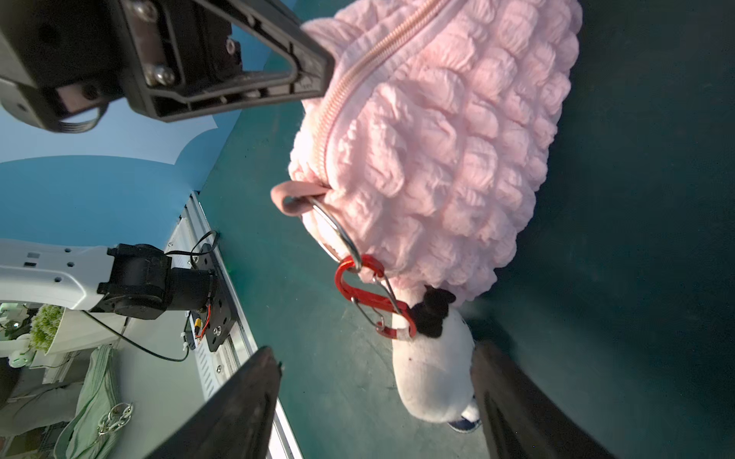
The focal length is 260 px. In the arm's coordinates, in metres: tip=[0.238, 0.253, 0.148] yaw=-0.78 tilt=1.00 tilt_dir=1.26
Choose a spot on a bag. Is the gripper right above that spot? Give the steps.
Bag: pixel (419, 155)
Going straight down, the gripper lands at: (432, 352)
Gap right in the image: about 0.022 m (measured in the arm's xy plane; from this camera angle, the point appears left of the landing spot)
Gap up in the image: about 0.080 m
Image right, in the arm's axes = (cos(yaw), sin(yaw)) = (cos(-0.78), sin(-0.78)) = (0.711, -0.703)
Image up, in the arm's axes = (-sin(yaw), cos(yaw)) = (0.703, 0.711)
Move = gap right * image right + gap up * image up = 0.022 * (0.711, -0.703) + 0.080 * (0.703, 0.711) = (0.072, 0.041) m
New position = tip + move = (0.238, 0.253) + (0.072, 0.041) = (0.310, 0.294) m
Distance to move = sqrt(0.072^2 + 0.041^2) = 0.083 m
Lined up (within 0.02 m)? 0.083 >= 0.02, so no
